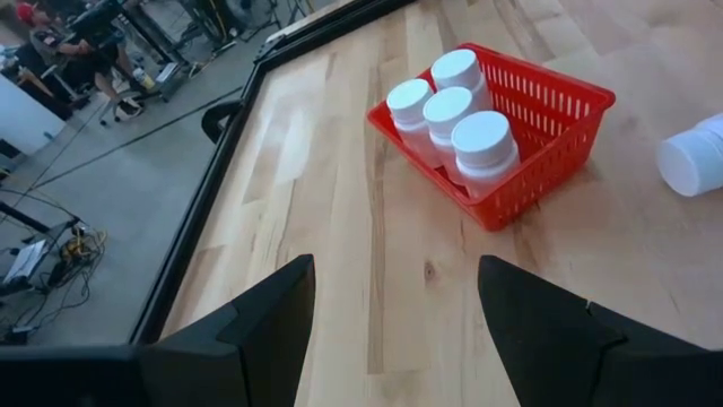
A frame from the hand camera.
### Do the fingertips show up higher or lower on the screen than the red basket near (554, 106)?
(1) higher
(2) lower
2

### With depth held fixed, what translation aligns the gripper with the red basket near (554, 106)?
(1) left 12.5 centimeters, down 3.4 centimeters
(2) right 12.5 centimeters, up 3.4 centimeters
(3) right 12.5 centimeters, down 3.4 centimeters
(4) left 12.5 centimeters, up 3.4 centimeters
2

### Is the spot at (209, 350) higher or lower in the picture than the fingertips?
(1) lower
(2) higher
1

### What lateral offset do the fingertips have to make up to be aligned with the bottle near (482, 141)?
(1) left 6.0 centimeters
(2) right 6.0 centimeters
2

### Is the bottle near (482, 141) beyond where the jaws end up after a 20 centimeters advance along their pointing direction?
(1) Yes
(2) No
2

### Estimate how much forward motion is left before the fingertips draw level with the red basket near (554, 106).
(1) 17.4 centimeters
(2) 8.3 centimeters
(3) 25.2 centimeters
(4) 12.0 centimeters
1

